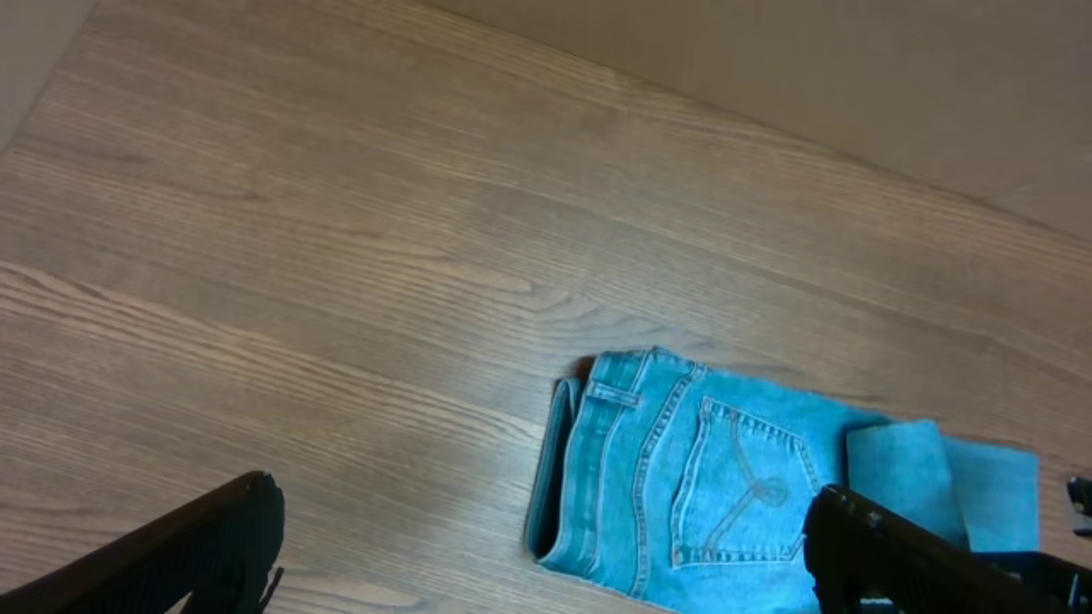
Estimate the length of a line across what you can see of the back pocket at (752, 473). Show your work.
Physical span ~ 13.0 cm
Endpoints: (727, 562), (767, 421)
Apparent span = sqrt((767 - 727)**2 + (562 - 421)**2) = 147 px
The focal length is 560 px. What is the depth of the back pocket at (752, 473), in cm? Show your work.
Depth = focal length * physical span / apparent span = 560 * 13.0 / 147 = 49.5 cm
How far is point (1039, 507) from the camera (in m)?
0.555
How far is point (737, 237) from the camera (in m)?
0.570
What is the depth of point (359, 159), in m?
0.526
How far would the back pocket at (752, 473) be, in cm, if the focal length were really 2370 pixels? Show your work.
Depth = focal length * physical span / apparent span = 2370 * 13.0 / 147 = 209.6 cm
